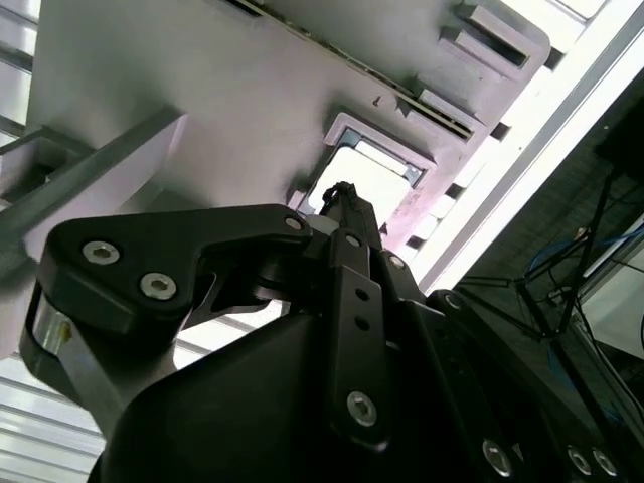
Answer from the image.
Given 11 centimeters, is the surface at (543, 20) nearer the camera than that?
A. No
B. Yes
A

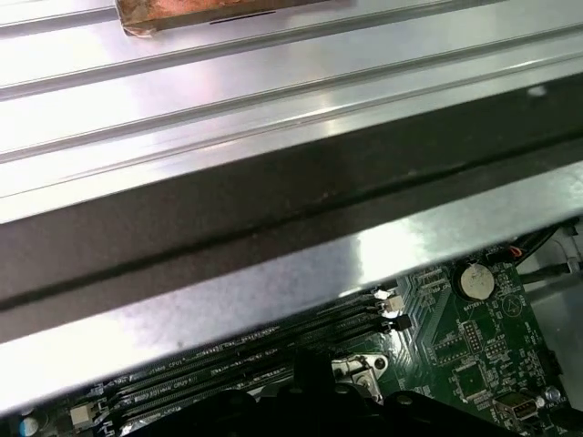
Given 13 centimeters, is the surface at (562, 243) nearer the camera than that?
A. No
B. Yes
A

